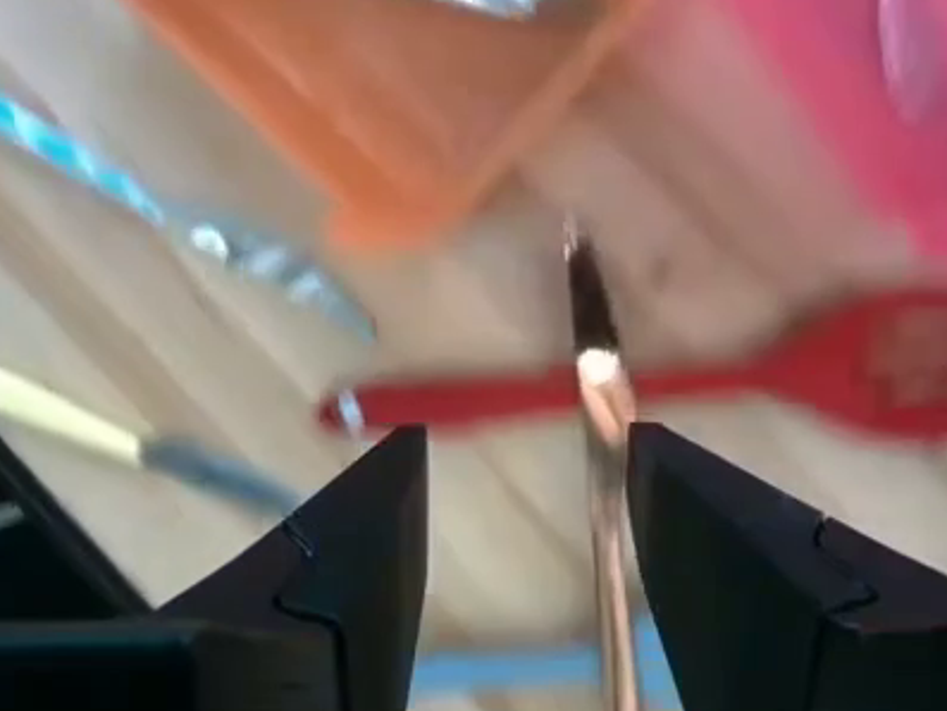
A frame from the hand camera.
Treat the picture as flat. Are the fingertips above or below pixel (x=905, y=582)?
above

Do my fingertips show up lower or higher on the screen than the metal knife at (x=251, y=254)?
lower

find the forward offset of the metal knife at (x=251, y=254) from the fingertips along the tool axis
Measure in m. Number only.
0.224

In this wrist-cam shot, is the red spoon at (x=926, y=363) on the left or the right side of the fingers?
right

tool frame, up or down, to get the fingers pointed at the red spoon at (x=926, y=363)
down

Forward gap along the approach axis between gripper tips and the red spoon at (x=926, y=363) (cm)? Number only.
14.9

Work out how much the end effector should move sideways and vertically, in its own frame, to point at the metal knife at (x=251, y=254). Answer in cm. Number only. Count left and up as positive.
+10.3, -3.1

